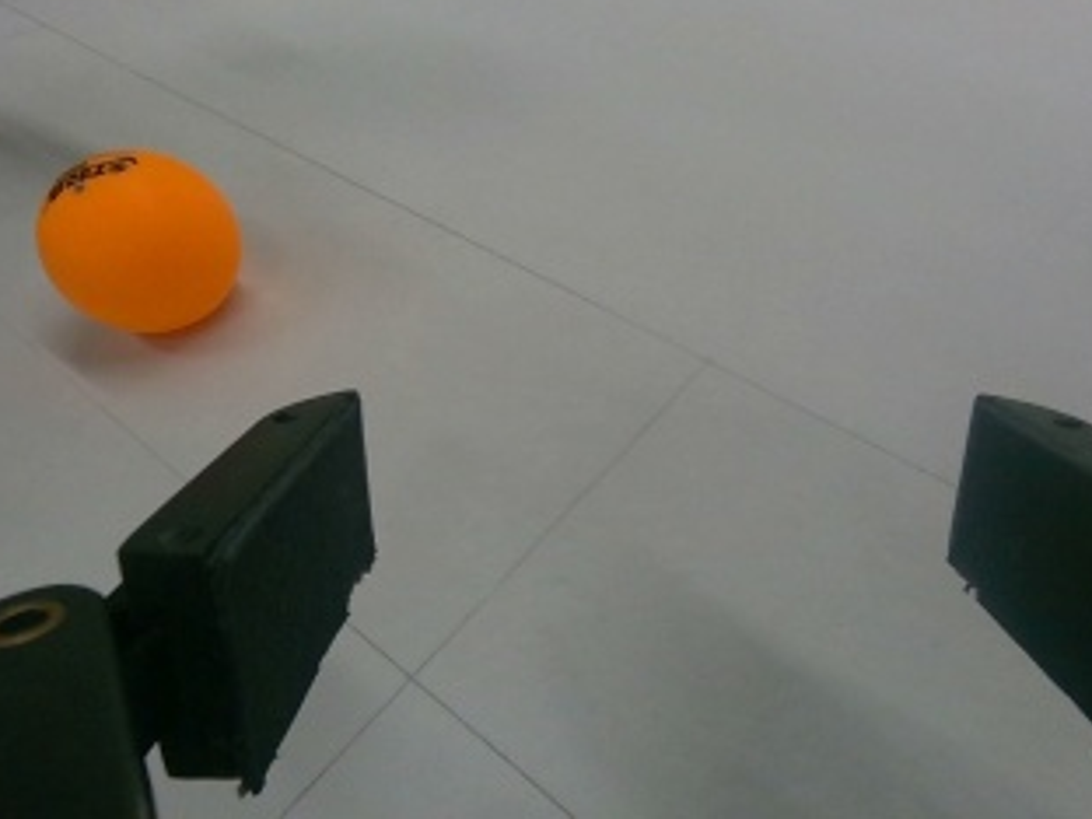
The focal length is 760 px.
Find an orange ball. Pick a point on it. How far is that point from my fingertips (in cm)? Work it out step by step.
Where the fingertips would meet: pixel (649, 457), depth: about 11.2 cm
Orange ball: pixel (134, 229), depth: about 15.2 cm
Ahead = object depth - fingertip depth = 15.2 - 11.2 = 4.0 cm
Right of the fingertips: about -10.0 cm
Down from the fingertips: about -4.3 cm
Total distance = sqrt(ahead^2 + right^2 + down^2) = sqrt(4.0^2 + (-10.0)^2 + (-4.3)^2) = 11.6 cm
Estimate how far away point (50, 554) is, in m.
0.140
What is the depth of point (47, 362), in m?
0.173
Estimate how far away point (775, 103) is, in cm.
25.2
